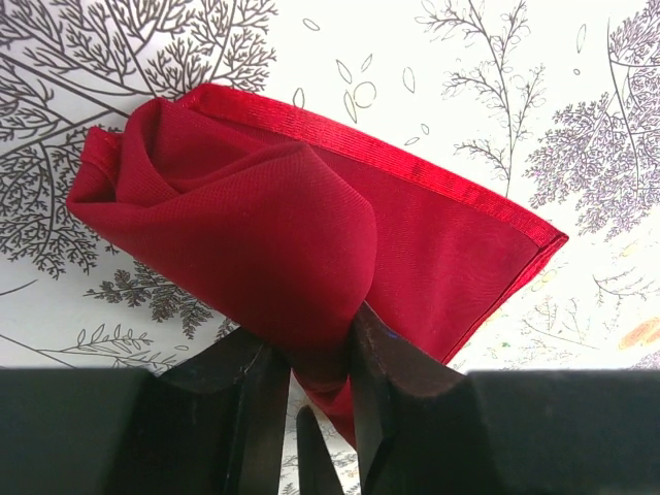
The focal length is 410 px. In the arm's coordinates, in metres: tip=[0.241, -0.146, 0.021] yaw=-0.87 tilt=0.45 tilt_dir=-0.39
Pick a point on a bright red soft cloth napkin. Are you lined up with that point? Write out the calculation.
Bright red soft cloth napkin: at (281, 213)
Where the gripper would land: (311, 288)
Offset right in the picture: about -0.017 m
Offset up in the picture: about 0.054 m
Picture right, in the arm's axes = (cos(yaw), sin(yaw)) = (cos(-0.87), sin(-0.87)) = (0.645, -0.764)
Picture up, in the arm's axes = (-sin(yaw), cos(yaw)) = (0.764, 0.645)
Move = offset right * picture right + offset up * picture up = -0.017 * (0.645, -0.764) + 0.054 * (0.764, 0.645) = (0.030, 0.048) m
Goal = tip + move = (0.241, -0.146) + (0.030, 0.048) = (0.271, -0.098) m
Distance to move = sqrt(0.030^2 + 0.048^2) = 0.057 m
Lined up (within 0.02 m)? 0.057 >= 0.02, so no
